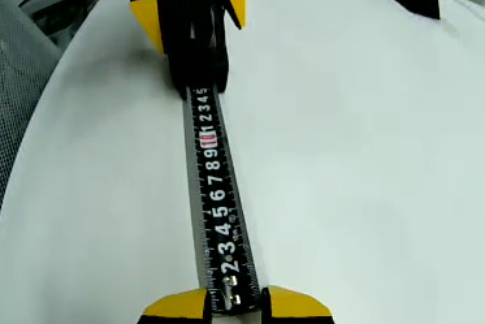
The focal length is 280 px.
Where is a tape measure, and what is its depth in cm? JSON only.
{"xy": [232, 284], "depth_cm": 11.7}
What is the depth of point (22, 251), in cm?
13.4
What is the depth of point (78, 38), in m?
0.306
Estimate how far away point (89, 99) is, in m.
0.222
